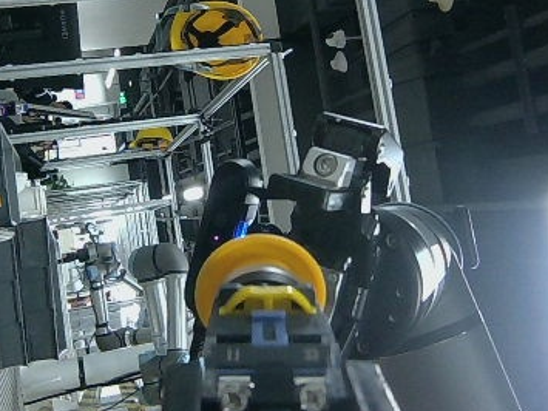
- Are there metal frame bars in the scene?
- Yes, there are.
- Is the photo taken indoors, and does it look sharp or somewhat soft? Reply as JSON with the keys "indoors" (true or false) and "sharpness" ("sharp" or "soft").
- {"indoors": true, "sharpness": "soft"}
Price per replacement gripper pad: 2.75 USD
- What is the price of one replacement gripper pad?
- 2.75 USD
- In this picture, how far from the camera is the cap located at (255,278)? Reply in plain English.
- The cap located at (255,278) has a depth from the camera of 189 mm.
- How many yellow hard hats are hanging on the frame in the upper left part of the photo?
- Two hard hats.
